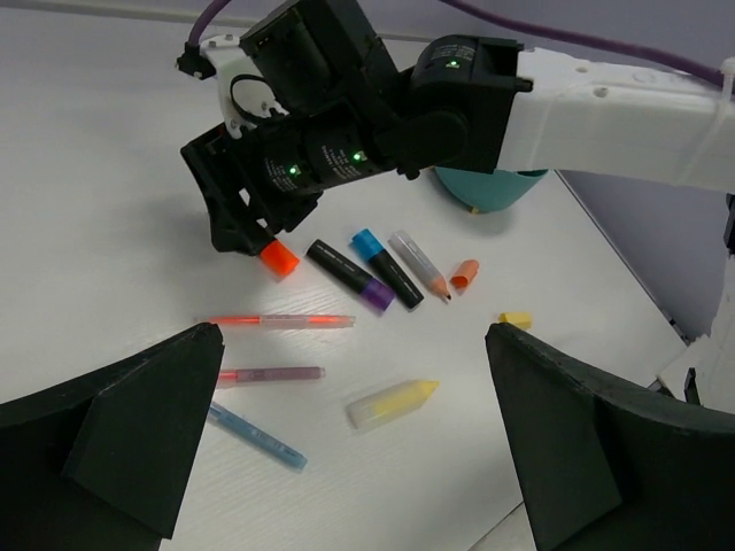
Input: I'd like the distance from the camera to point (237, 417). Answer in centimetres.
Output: The camera is 36.2 centimeters from point (237, 417).
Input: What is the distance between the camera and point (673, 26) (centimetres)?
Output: Roughly 67.3 centimeters from the viewpoint.
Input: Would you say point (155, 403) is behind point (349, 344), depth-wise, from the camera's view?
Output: no
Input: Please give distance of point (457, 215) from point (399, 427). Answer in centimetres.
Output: I'd say 31.7 centimeters.
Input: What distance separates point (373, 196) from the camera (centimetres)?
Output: Somewhere near 57.0 centimeters.
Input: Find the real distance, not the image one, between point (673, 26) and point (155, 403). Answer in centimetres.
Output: Around 86.7 centimeters, point to point.
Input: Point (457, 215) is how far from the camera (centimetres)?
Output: Somewhere near 62.3 centimeters.
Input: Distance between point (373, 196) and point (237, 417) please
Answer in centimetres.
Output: About 32.1 centimeters apart.
